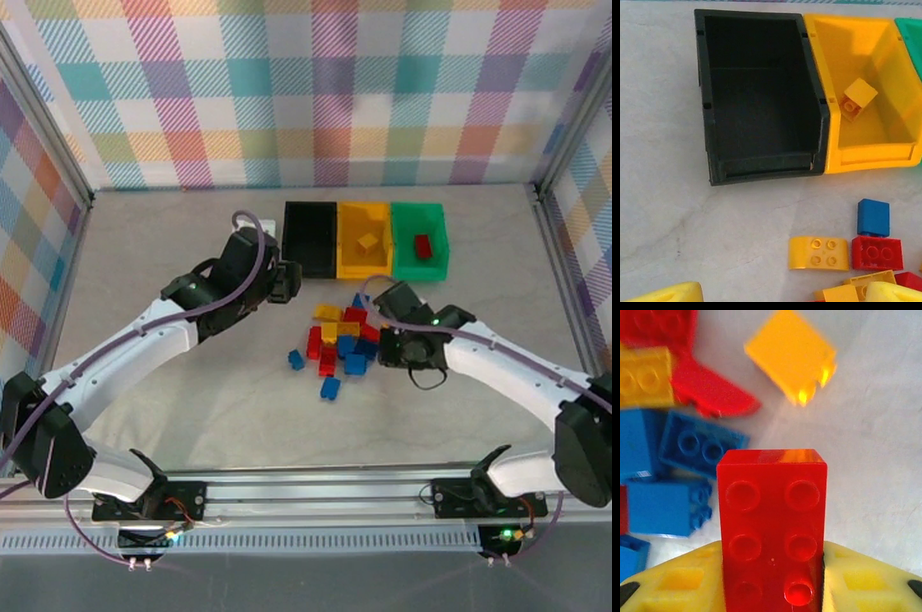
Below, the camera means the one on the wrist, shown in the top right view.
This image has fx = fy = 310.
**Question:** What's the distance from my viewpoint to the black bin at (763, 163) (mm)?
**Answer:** 312 mm.

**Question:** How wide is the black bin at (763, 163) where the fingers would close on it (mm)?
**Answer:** 118 mm.

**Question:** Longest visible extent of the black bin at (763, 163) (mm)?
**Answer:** 184 mm.

